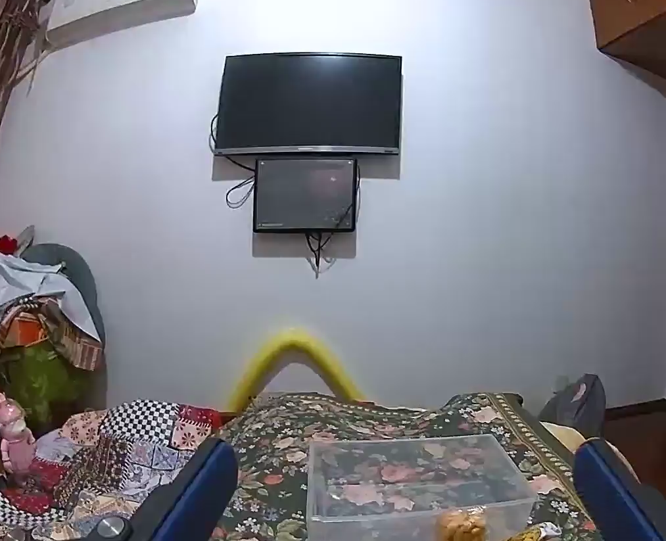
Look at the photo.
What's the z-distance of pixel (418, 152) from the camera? 1.60 metres.
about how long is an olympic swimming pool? 50 metres
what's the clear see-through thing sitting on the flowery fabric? a plastic box
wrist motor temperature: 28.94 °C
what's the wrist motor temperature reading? 28.94 °c
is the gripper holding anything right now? no, nothing
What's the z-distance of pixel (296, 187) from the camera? 1.52 metres.
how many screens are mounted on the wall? there are two screens on the wall.
